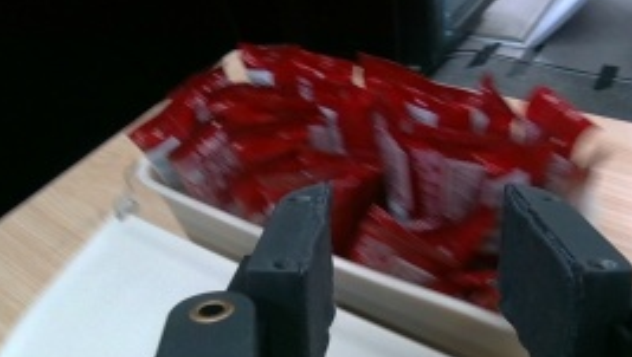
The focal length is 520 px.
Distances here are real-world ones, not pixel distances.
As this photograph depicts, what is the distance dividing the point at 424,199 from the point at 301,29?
1480mm

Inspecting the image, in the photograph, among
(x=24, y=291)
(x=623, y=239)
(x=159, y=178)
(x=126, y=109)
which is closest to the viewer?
(x=159, y=178)

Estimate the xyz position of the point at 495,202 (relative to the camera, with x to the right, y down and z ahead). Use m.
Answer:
(0.050, 0.007, 0.139)

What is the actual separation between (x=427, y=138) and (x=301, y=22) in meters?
1.473

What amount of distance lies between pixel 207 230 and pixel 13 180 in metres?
1.116

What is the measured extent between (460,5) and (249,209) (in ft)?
5.858

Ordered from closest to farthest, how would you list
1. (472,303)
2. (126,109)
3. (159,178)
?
(472,303)
(159,178)
(126,109)

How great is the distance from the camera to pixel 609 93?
4.575 feet

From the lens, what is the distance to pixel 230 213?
0.178m

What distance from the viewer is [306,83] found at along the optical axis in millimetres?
189

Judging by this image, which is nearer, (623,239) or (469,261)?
(469,261)

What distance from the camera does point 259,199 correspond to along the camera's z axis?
17.1cm

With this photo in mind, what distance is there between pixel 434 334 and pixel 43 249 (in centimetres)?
33.9

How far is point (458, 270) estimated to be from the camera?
0.448ft

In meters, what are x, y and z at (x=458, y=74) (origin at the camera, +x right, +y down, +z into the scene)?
(0.458, -0.334, 1.621)

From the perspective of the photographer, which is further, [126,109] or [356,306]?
[126,109]

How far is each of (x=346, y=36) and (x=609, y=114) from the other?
79.0cm

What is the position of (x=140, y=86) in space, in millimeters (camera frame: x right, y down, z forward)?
(-422, -225, 1320)

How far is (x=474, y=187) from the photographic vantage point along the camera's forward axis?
14.3cm

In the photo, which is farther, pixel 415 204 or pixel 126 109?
pixel 126 109

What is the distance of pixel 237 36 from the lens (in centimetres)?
158.3

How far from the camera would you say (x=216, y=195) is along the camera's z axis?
18.1 centimetres

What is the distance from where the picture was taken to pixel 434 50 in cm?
154.1
